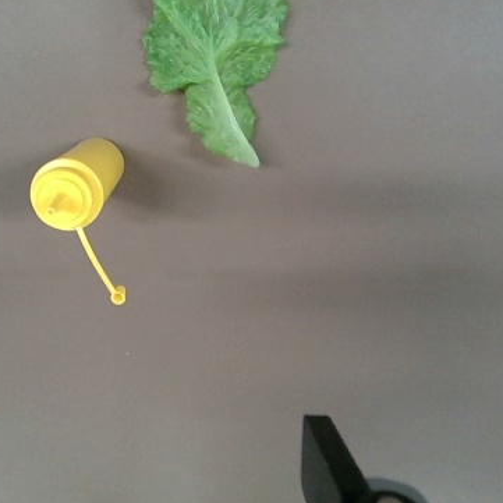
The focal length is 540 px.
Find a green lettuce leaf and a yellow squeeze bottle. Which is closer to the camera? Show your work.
Green lettuce leaf: pixel (213, 39), depth: about 43.2 cm
Yellow squeeze bottle: pixel (71, 187), depth: about 33.7 cm
Comparison: 33.7 < 43.2
Closer to the camera: yellow squeeze bottle
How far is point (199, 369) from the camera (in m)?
0.541
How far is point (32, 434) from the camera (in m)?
0.565
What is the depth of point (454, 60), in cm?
45.5
